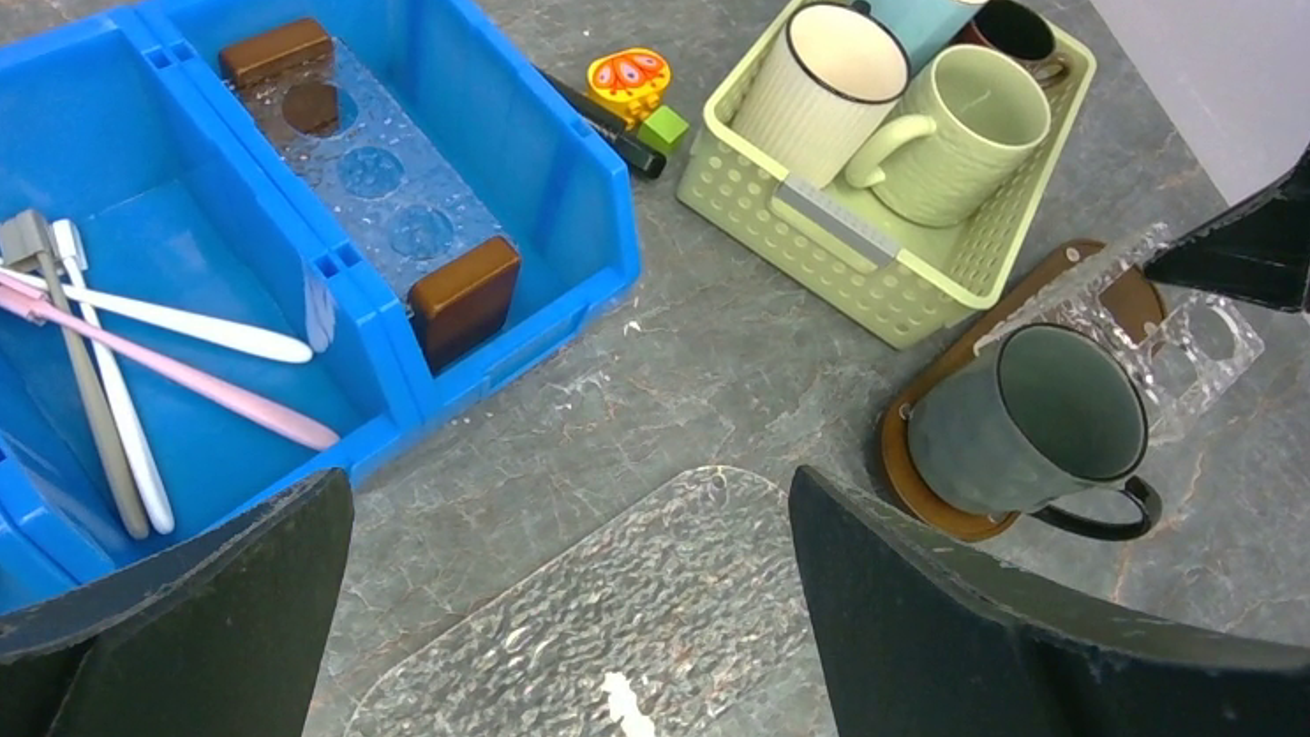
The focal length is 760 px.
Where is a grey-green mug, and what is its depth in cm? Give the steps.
Pixel: (989, 450)
Endpoints: (1024, 511), (1063, 328)
Size in the image = √((1063 − 1024)² + (511 − 328)²) = 187 px
Real size ≈ 10.1 cm
Depth = focal length × real size ÷ size in the image = 760 × 10.1 ÷ 187 = 41.0 cm
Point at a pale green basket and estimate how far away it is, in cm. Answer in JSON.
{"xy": [907, 297], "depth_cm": 46.9}
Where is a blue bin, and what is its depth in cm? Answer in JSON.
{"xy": [87, 126], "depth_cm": 38.1}
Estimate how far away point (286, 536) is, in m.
0.115
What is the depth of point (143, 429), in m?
0.391
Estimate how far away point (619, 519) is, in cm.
43.0
